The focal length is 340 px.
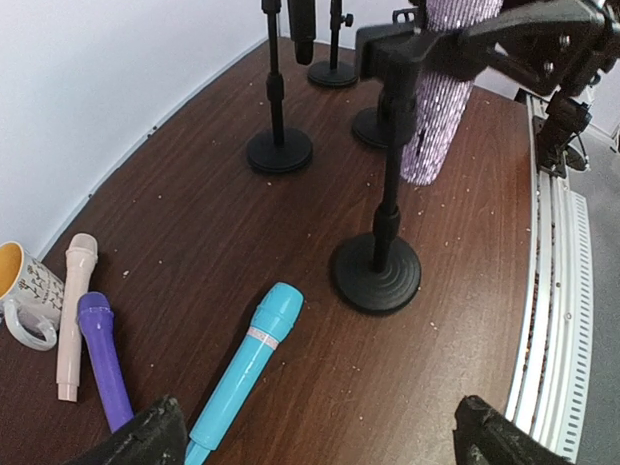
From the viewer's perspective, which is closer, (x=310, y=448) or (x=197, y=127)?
(x=310, y=448)

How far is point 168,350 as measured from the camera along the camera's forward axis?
1.200 ft

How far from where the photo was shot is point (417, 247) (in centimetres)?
44.6

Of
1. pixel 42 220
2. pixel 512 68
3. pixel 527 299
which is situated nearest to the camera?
pixel 512 68

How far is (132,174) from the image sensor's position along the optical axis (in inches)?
21.12

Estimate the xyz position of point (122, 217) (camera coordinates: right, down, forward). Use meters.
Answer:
(-0.299, -0.026, 0.482)

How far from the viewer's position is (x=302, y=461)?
11.68 inches

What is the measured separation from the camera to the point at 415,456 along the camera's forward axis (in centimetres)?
29.5

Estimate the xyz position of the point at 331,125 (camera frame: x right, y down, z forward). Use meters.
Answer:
(0.039, -0.196, 0.595)

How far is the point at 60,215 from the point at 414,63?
1.974ft

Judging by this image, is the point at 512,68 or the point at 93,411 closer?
the point at 512,68

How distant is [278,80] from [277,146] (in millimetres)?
125

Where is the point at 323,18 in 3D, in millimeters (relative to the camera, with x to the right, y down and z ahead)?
(35, -599, 815)

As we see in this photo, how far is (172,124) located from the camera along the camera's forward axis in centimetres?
61.2

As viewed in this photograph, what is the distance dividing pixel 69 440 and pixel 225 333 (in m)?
0.259

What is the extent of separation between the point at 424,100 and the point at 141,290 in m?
0.403

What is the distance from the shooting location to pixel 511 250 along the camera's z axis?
1.444 feet

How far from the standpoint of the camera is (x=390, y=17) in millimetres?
733

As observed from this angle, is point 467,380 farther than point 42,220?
No

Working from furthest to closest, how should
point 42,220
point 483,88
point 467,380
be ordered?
point 483,88
point 42,220
point 467,380

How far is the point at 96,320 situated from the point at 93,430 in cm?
13.9

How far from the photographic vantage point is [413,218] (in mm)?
474

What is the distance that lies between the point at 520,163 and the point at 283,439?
0.607 meters
